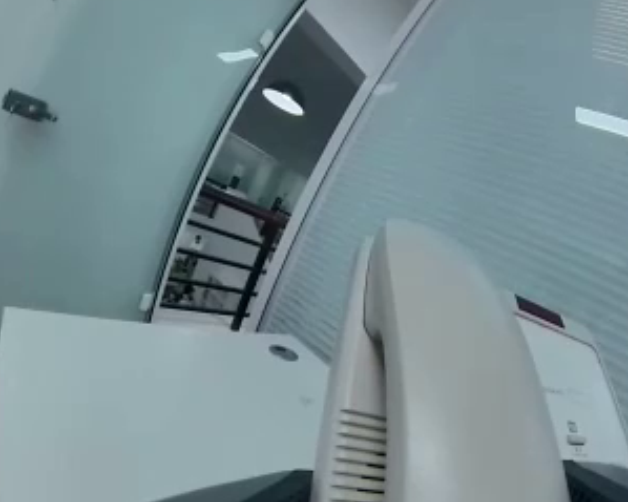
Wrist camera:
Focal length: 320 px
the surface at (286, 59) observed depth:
235 centimetres
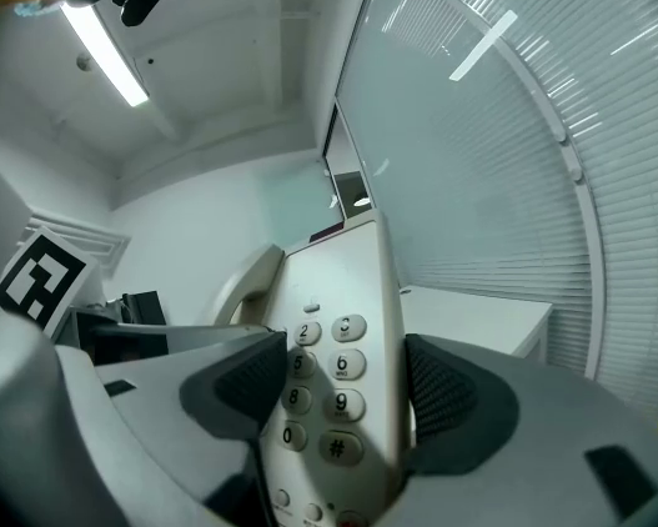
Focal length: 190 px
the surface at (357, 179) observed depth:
261 centimetres
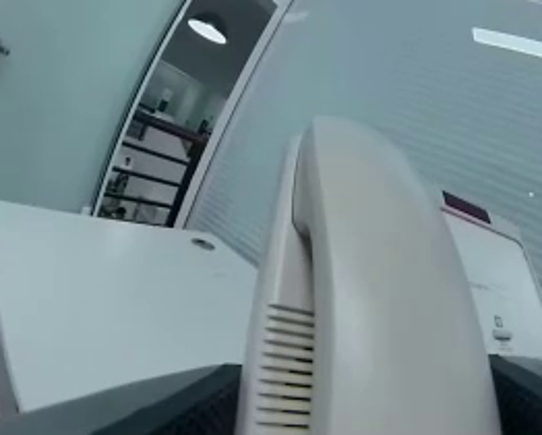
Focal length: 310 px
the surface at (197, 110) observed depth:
313 centimetres
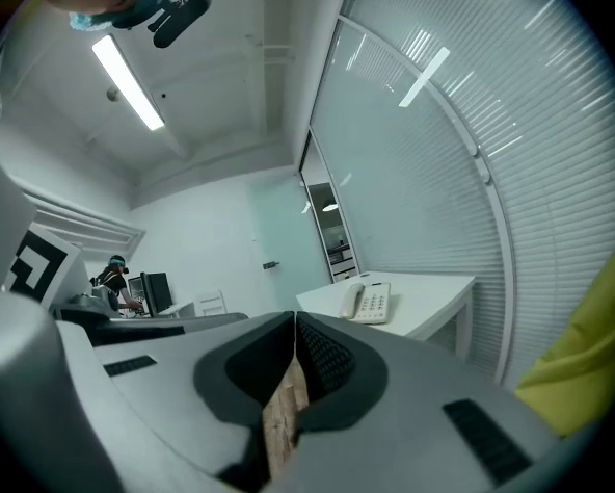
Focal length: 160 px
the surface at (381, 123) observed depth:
64 centimetres
